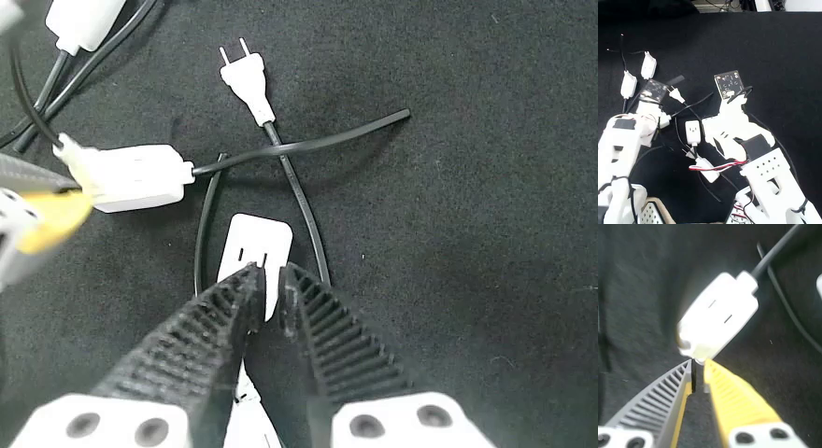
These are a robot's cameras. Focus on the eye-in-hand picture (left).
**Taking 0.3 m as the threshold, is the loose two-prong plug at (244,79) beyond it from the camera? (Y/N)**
N

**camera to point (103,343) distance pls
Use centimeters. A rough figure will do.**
22 cm

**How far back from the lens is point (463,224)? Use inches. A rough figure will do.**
8 in

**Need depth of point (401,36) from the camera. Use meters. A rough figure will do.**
0.23 m

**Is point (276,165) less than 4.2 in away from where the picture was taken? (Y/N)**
N

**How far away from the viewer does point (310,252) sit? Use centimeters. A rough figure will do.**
22 cm

